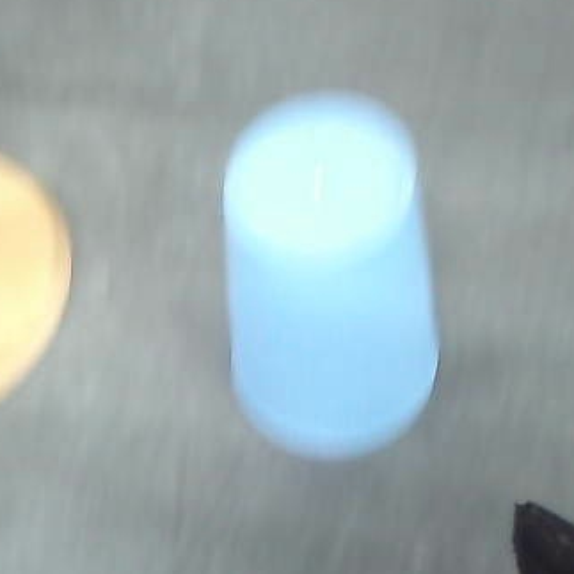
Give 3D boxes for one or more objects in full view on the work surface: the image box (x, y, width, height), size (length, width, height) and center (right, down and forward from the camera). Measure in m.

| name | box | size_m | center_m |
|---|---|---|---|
| blue cup | [224, 92, 215, 366] | [0.187, 0.074, 0.109] | [0.021, -0.043, 0.314] |

